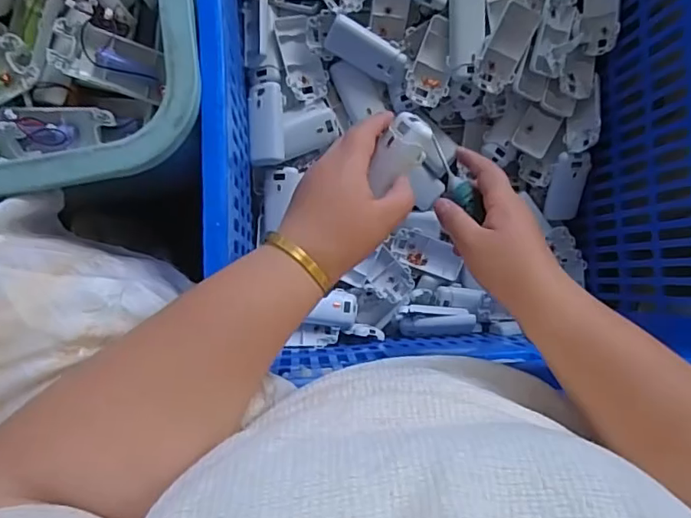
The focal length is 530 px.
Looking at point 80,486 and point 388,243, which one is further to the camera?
point 388,243

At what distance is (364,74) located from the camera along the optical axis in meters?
0.627

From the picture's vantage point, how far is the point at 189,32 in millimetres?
404

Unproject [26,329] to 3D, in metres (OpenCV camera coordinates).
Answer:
(-0.193, 0.043, 0.333)

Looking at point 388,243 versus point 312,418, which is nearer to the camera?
point 312,418

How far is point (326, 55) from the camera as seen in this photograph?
2.027 feet

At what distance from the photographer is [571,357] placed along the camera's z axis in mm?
371

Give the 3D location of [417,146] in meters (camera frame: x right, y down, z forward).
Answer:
(0.057, -0.087, 0.410)

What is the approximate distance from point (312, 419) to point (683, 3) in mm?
494

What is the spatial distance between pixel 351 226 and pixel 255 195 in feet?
0.948

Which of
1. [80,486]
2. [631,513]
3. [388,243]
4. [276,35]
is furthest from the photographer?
[388,243]

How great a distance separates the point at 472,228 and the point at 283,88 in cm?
32.2

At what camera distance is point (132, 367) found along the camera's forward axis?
321mm

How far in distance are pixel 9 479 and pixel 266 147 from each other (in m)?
0.420

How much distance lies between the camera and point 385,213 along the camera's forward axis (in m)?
0.390

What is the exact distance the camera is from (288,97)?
0.622 meters

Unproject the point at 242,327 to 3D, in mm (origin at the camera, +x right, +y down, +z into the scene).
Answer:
(-69, 46, 360)

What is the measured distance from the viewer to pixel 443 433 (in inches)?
10.94

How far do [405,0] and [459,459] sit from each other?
0.509 metres

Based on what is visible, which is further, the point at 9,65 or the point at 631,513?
the point at 9,65

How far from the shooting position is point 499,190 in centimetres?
40.9

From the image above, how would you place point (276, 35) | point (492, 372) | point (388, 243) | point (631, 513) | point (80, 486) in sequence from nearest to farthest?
point (631, 513), point (80, 486), point (492, 372), point (276, 35), point (388, 243)

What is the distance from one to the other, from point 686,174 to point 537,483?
1.275ft
